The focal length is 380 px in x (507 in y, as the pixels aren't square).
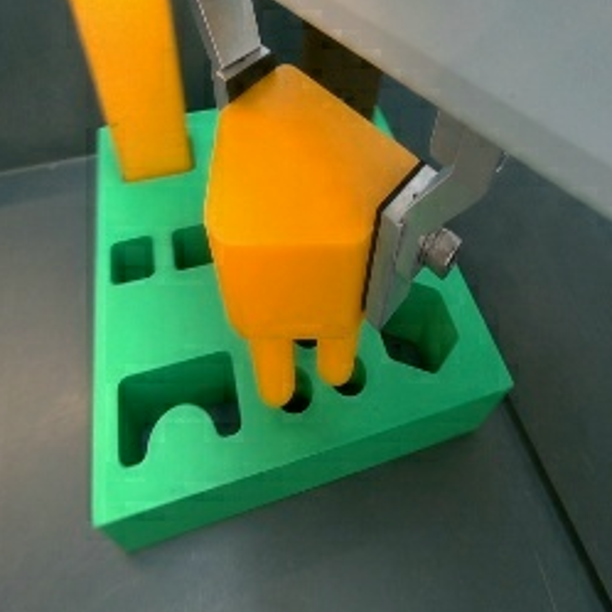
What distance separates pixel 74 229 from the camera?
0.311 m

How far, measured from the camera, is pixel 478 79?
66 millimetres

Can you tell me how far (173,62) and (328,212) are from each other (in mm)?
176

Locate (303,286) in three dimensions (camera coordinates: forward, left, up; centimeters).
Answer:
(12.0, 0.1, 0.5)

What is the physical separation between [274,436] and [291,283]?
0.098m

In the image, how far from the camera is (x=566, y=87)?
0.058 m

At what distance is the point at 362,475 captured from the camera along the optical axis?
243 mm

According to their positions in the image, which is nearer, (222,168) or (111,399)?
(222,168)

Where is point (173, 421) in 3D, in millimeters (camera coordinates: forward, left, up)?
(197, 69, -45)

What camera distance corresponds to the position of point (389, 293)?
123 mm

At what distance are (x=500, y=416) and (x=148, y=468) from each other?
228mm

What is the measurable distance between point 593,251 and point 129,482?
11.59 inches

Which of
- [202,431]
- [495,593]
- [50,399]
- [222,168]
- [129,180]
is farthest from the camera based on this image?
[129,180]

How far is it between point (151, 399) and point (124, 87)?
0.474ft

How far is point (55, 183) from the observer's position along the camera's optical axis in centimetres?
33.3

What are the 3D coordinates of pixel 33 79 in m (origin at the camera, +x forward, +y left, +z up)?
(0.308, 0.226, 0.141)

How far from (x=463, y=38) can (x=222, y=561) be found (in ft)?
0.723

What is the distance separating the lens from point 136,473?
0.605ft

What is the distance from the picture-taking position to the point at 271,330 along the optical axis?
13.3cm

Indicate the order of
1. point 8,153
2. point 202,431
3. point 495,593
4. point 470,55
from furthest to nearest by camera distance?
point 8,153 > point 495,593 > point 202,431 > point 470,55

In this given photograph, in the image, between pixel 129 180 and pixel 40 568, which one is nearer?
pixel 40 568

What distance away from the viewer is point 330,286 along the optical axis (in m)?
0.120

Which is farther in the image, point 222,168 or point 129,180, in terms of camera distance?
point 129,180
